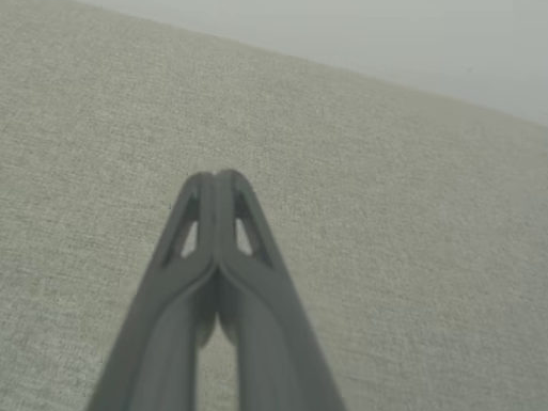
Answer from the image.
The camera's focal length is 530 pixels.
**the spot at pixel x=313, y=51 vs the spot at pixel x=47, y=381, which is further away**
spot at pixel x=313, y=51

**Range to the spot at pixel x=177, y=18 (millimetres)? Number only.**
652

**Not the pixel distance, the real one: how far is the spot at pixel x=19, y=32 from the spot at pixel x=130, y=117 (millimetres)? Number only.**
131

